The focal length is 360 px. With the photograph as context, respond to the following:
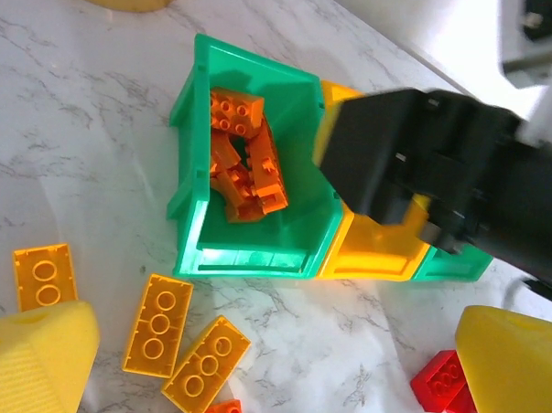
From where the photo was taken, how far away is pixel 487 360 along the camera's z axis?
85 millimetres

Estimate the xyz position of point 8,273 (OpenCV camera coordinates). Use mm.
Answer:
(-170, 43, 223)

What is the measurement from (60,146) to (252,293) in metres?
0.190

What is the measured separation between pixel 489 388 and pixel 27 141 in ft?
0.999

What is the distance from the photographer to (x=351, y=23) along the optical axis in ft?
1.839

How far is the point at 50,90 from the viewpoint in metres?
0.281

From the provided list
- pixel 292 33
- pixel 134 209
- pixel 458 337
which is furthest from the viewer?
pixel 292 33

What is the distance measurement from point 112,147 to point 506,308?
531 mm

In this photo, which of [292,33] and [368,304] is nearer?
[368,304]

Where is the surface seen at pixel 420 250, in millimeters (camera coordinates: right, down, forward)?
(141, 43, 349)

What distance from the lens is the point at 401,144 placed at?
15.7 cm

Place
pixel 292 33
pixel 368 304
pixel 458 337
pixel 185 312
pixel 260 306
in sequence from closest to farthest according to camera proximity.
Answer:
1. pixel 458 337
2. pixel 185 312
3. pixel 260 306
4. pixel 368 304
5. pixel 292 33

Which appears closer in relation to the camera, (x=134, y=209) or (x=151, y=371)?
(x=151, y=371)

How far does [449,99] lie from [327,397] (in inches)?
10.40

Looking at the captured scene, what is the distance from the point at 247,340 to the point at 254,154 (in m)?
0.151

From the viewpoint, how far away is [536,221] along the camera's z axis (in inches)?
5.52

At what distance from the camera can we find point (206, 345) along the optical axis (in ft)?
0.828

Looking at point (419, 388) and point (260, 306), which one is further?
point (419, 388)

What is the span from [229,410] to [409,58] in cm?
60.4

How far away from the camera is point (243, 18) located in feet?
1.418

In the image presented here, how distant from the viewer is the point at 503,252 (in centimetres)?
15.5

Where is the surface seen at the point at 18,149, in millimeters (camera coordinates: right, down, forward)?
(-185, -41, 253)

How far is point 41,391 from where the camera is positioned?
0.072m
